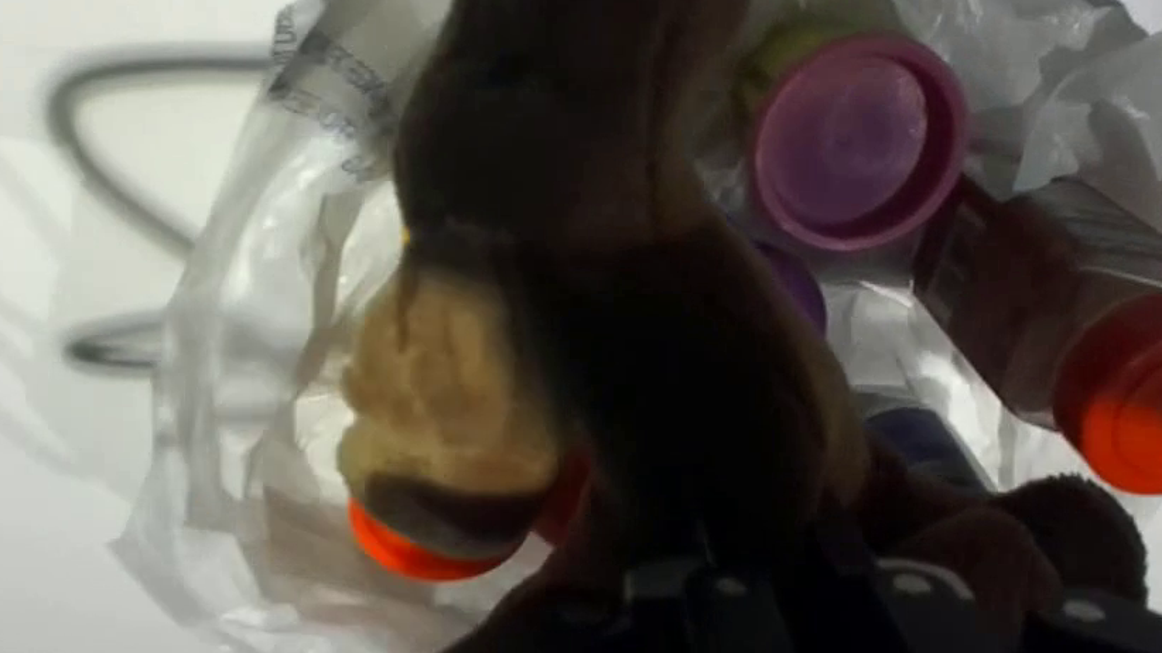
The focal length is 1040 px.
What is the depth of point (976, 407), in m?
0.34
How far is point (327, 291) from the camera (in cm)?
27.7
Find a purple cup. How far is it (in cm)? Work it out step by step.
Location: (860, 143)
Endpoints: (751, 142), (967, 142)
Size in pixels = 967 - 751 = 216 px
Physical size ≈ 5.0 cm
Depth = focal length * physical size / size in pixels = 1040 * 5.0 / 216 = 24.1 cm
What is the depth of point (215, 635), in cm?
27.7
